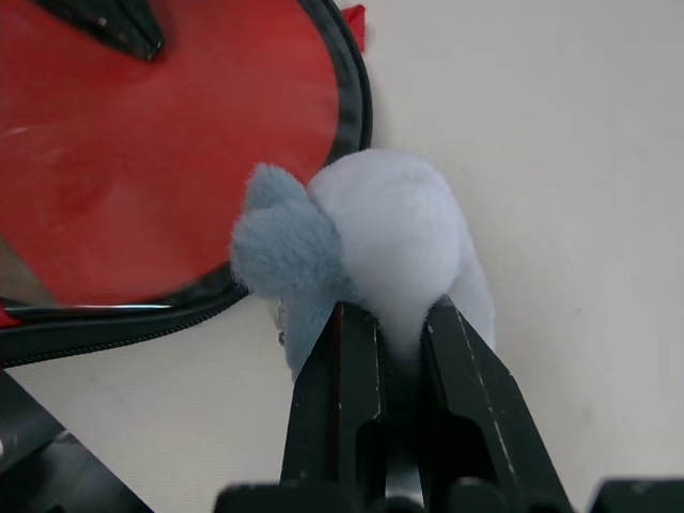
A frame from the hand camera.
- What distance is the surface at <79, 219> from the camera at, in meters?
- The camera is 0.144 meters from the surface at <79, 219>.
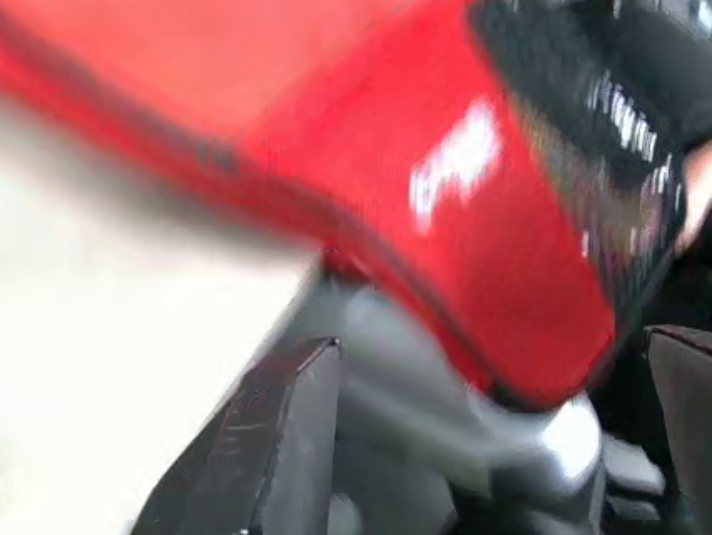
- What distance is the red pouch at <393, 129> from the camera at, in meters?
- The camera is 0.171 meters from the red pouch at <393, 129>.
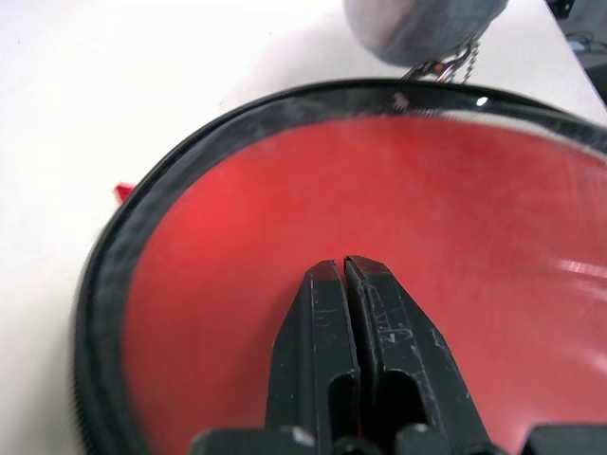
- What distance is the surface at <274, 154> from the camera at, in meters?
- The camera is 0.143 meters from the surface at <274, 154>.
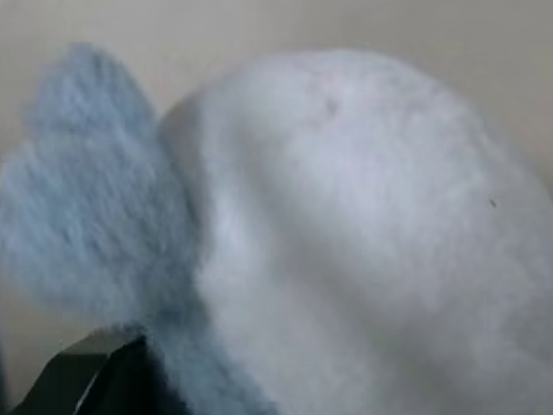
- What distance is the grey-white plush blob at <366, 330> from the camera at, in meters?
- The camera is 0.073 meters from the grey-white plush blob at <366, 330>.
